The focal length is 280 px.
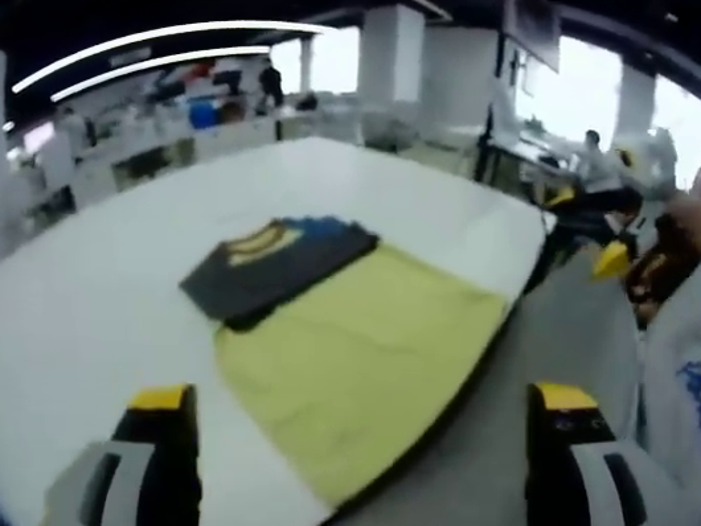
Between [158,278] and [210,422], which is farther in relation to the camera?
[158,278]

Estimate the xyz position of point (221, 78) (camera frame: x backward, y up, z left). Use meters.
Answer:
(-3.913, 3.351, 2.364)

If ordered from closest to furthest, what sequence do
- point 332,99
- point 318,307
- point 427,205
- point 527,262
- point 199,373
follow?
1. point 199,373
2. point 318,307
3. point 527,262
4. point 427,205
5. point 332,99

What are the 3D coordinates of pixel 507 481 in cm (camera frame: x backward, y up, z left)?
(-17.8, -21.2, -15.0)

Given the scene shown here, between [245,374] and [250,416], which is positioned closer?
[250,416]

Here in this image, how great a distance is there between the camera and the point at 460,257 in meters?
0.490

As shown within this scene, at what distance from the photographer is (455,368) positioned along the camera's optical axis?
29.5 centimetres

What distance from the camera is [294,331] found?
338 mm

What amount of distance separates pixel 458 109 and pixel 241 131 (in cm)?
393.2

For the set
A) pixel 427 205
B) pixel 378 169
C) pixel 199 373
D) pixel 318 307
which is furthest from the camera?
pixel 378 169

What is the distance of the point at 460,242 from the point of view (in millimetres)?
534

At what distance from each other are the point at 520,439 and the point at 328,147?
3.990 ft

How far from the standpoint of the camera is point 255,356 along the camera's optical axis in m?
0.300

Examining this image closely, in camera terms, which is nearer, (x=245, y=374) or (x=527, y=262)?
(x=245, y=374)

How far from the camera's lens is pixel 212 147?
211.0cm

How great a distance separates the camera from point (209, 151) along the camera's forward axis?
2108 mm

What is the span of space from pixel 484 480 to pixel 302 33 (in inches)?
283.58

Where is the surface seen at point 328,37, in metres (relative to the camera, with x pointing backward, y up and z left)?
(-4.639, 4.879, 0.520)

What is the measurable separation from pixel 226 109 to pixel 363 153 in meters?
1.877

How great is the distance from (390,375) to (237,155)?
1.113 meters

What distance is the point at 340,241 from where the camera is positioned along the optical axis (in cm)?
50.4

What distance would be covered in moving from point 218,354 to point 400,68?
15.606 ft

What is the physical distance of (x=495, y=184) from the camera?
204.2cm
